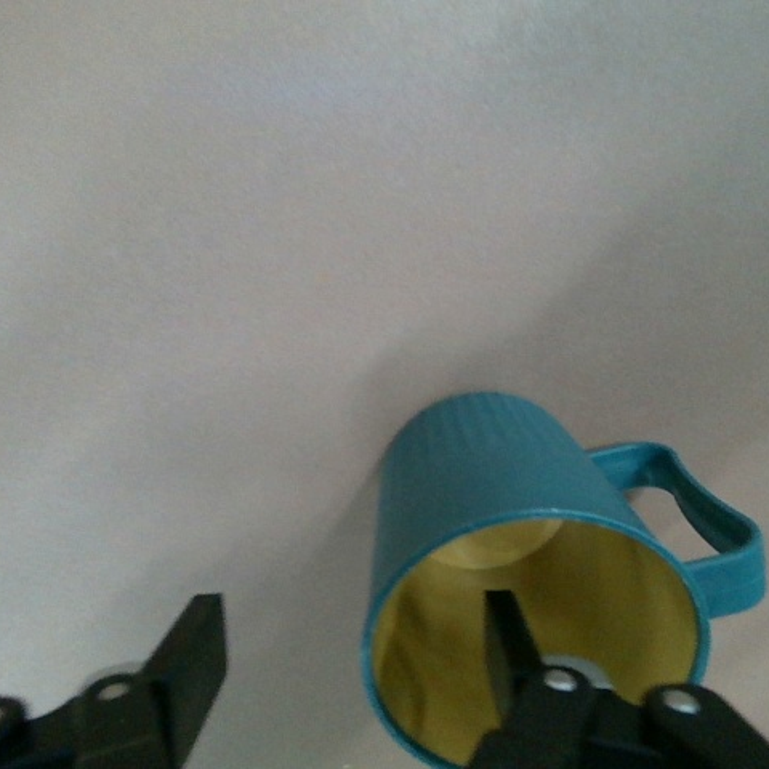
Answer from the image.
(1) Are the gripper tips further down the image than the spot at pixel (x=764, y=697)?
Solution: no
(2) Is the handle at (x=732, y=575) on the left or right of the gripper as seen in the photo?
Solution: right
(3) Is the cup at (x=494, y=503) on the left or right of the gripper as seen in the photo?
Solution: right
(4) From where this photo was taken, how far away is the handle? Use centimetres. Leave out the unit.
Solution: 16.0
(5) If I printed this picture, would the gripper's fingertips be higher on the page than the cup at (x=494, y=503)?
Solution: no
